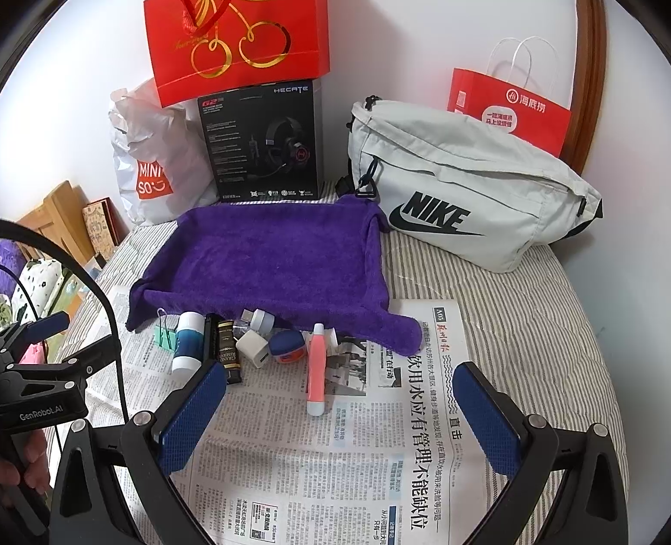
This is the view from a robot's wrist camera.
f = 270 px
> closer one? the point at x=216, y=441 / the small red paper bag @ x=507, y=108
The point at x=216, y=441 is nearer.
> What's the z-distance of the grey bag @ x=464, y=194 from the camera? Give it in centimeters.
31.6cm or so.
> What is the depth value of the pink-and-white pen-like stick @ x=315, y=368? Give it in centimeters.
Close to 23.8cm.
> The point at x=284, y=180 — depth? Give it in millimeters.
Looks like 475mm.
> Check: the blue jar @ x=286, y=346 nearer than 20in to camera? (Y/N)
Y
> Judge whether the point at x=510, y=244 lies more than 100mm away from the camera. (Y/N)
Y
